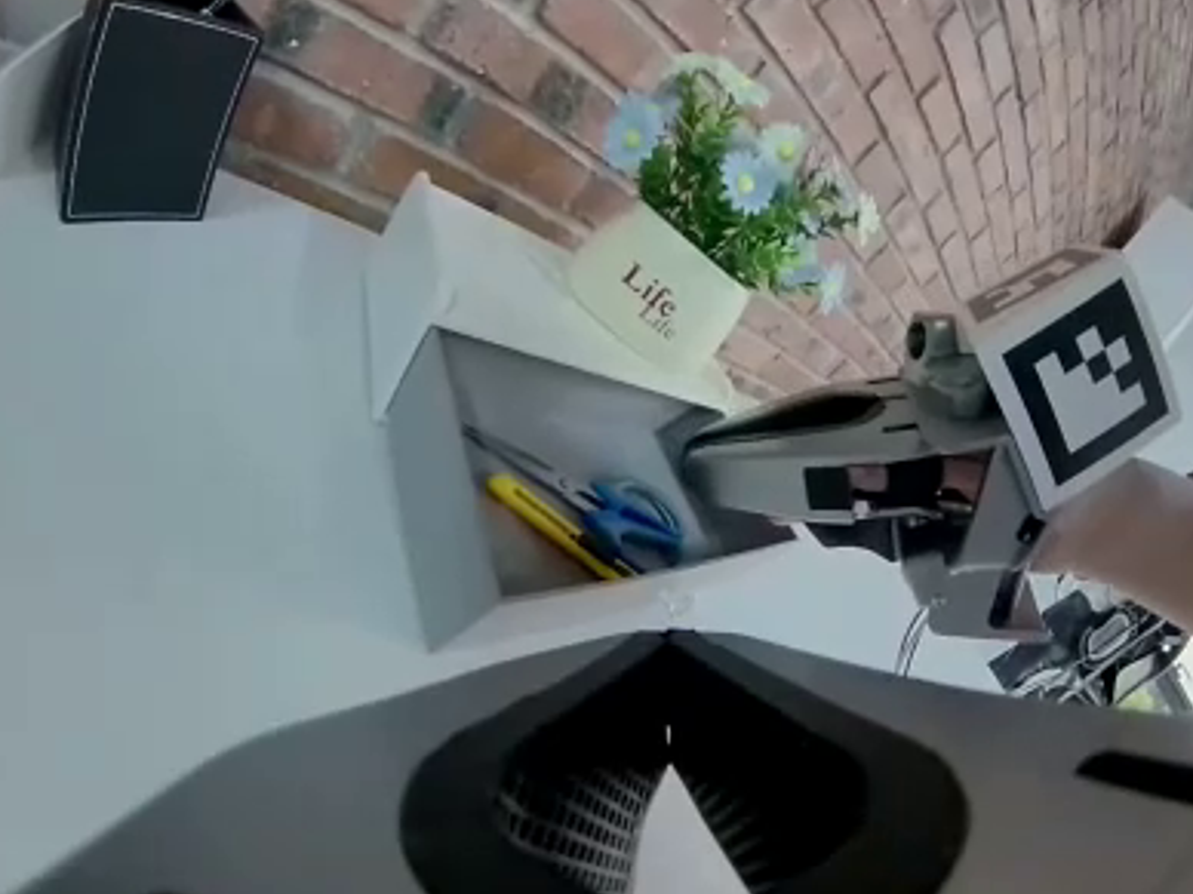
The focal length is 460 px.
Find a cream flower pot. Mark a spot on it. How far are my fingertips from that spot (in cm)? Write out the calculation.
Where the fingertips would meet: at (681, 608), depth ≈ 11.0 cm
Cream flower pot: at (641, 281), depth ≈ 28.7 cm
Ahead = object depth − fingertip depth = 28.7 − 11.0 = 17.7 cm
Right of the fingertips ≈ -1.4 cm
Down from the fingertips ≈ -12.7 cm
Straight-line distance = √(ahead² + right² + down²) = √(17.7² + (-1.4)² + (-12.7)²) = 21.8 cm
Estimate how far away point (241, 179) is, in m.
0.254
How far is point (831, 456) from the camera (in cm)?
16.8
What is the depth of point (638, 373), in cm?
29.1
